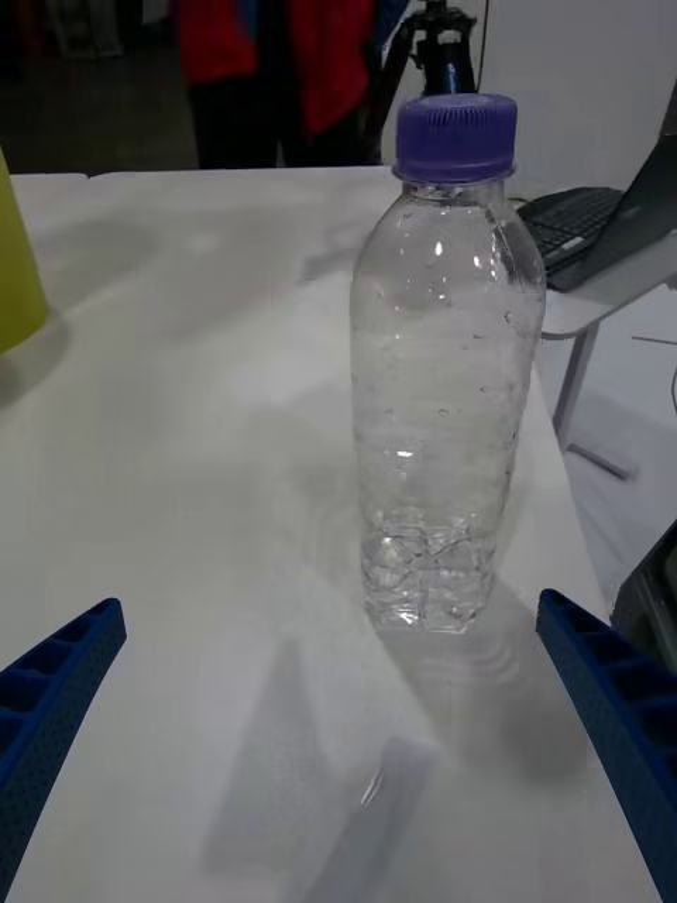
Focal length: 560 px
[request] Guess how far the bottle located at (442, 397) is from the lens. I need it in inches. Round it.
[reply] 7 inches
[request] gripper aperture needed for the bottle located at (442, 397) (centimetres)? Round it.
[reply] 6 centimetres
